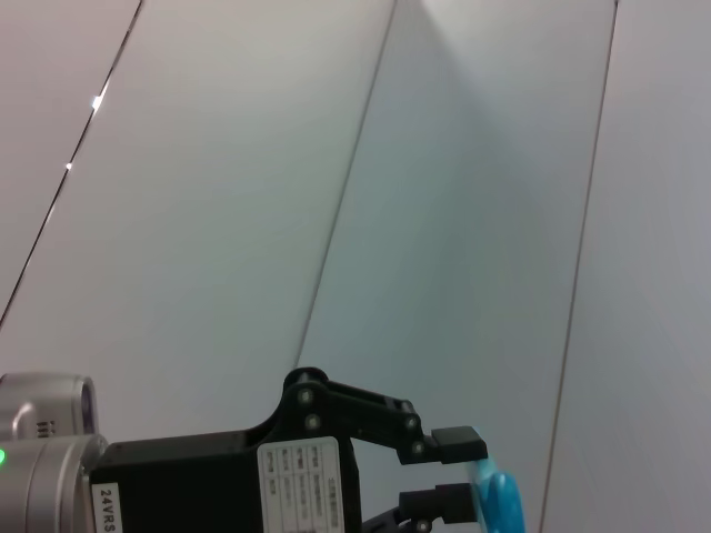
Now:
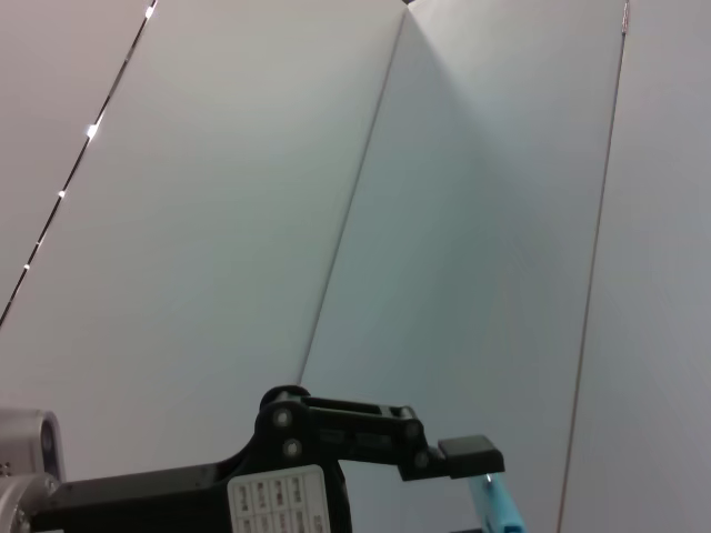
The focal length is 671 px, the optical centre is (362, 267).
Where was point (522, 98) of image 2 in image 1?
[517, 72]
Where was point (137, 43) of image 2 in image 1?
[138, 16]
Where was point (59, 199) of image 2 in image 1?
[65, 173]
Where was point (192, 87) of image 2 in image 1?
[193, 59]
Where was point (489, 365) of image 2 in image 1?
[481, 332]
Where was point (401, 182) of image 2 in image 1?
[398, 154]
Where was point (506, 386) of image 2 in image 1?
[497, 352]
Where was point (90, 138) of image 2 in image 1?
[94, 112]
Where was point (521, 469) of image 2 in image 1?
[510, 428]
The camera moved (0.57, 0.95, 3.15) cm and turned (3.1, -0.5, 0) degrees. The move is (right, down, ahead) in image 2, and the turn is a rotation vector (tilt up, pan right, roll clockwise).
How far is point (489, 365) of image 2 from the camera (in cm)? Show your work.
In image 1: (481, 332)
Lens distortion: small
Corrected for the turn = (481, 332) rotated by (-3.1, 0.5, 0) degrees = (488, 369)
Disparity in y = 369 - 365 = 4 px, too small to triangulate
Depth ~ 69.7 cm
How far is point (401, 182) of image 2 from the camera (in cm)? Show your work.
In image 1: (398, 154)
Lens distortion: small
Corrected for the turn = (398, 154) rotated by (-3.1, 0.5, 0) degrees = (404, 191)
Disparity in y = 191 - 182 = 9 px, too small to triangulate
Depth ~ 94.1 cm
